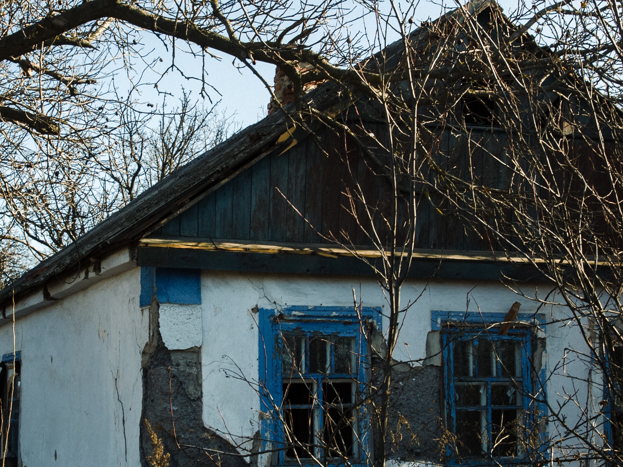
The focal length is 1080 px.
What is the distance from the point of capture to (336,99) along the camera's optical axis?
8.74 m

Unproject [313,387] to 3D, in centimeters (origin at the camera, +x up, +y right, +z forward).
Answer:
(-114, 1, 793)

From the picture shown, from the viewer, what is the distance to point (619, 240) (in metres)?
6.13

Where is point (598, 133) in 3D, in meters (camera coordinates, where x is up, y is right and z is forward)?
(0.41, 1.19, 4.65)

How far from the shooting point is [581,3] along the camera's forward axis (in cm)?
524

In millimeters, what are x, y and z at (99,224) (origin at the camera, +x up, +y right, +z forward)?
(121, -3058, 15310)

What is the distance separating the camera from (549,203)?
16.4 feet

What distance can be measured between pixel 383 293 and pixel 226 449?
1900mm

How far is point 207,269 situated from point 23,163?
223 centimetres

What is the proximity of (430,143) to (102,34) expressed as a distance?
537 centimetres

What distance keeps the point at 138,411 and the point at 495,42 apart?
462cm

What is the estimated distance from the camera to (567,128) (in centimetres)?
479

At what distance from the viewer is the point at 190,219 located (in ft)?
28.1

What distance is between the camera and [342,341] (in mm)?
8853

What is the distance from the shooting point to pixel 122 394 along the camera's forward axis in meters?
8.83

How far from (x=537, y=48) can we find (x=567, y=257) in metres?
2.27

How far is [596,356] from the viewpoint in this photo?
15.4ft
